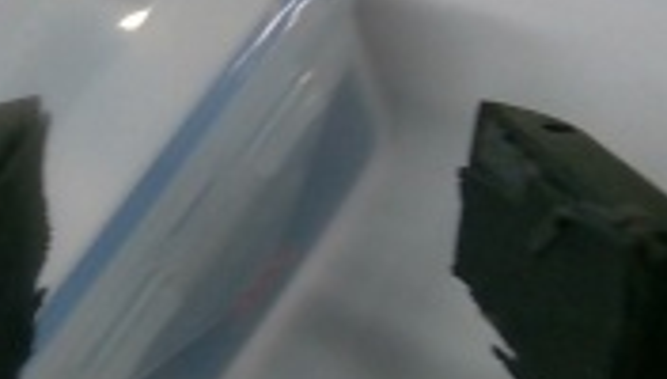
the spot at pixel (225, 168) depth (inches)	6.0
the spot at pixel (191, 168) z-depth (inches)	5.6
the spot at pixel (604, 214) z-depth (inches)	3.4
